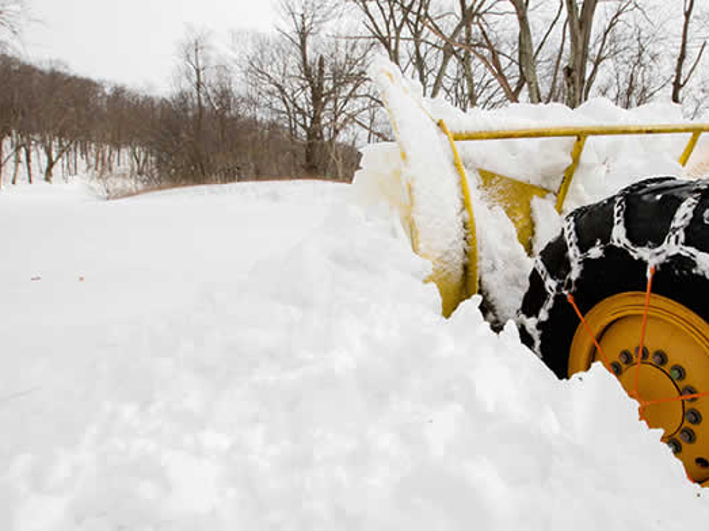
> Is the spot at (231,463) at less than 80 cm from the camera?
No
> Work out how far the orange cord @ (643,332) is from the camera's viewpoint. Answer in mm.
1577
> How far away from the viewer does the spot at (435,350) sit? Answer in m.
1.735
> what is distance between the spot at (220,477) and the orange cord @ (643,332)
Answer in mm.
1481
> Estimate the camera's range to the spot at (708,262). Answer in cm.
140.0
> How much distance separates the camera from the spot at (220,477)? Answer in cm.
139.1
